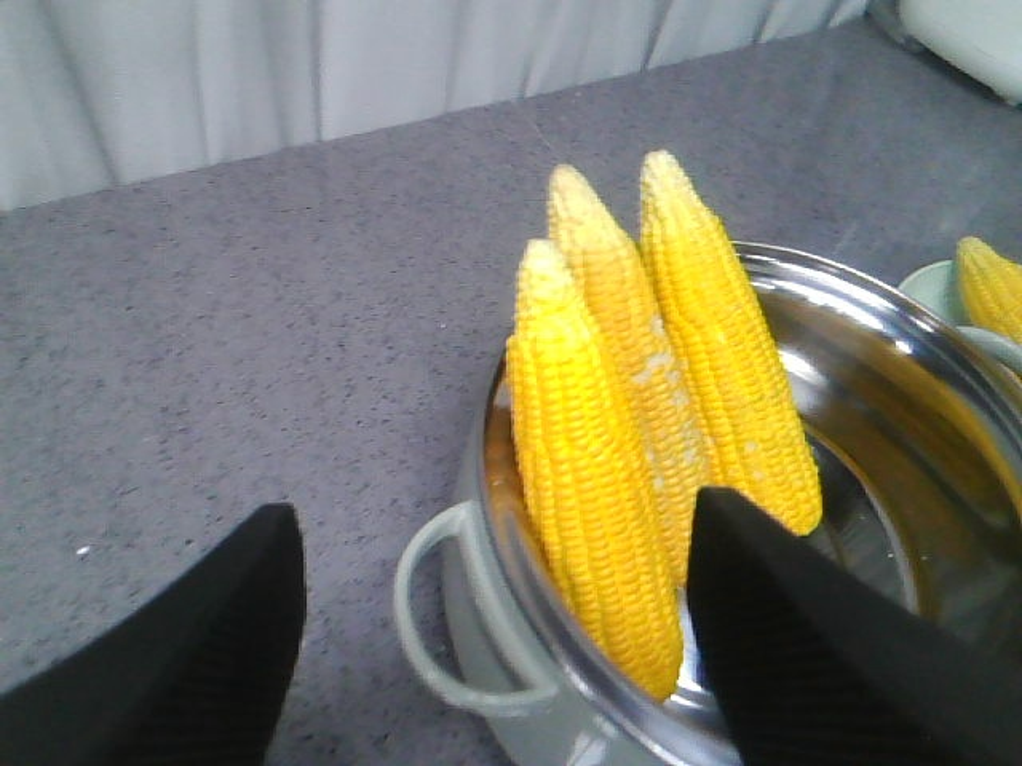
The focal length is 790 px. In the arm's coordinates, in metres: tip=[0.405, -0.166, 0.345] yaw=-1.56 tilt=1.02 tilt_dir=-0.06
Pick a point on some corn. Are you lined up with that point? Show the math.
Corn: at (583, 469)
Spot straight below the gripper: below the picture
Error right in the picture ≈ 0.049 m
Error up in the picture ≈ 0.084 m
Picture right, in the arm's axes = (cos(yaw), sin(yaw)) = (cos(-1.56), sin(-1.56)) = (0.011, -1.000)
Picture up, in the arm's axes = (-sin(yaw), cos(yaw)) = (1.000, 0.011)
Move = error right × picture right + error up × picture up = 0.049 × (0.011, -1.000) + 0.084 × (1.000, 0.011) = (0.085, -0.048) m
Goal = tip + move = (0.405, -0.166) + (0.085, -0.048) = (0.490, -0.214) m
Distance to move = √(0.085² + (-0.048)²) = 0.098 m
Lined up (within 0.02 m)? 0.098 ≥ 0.02, so no
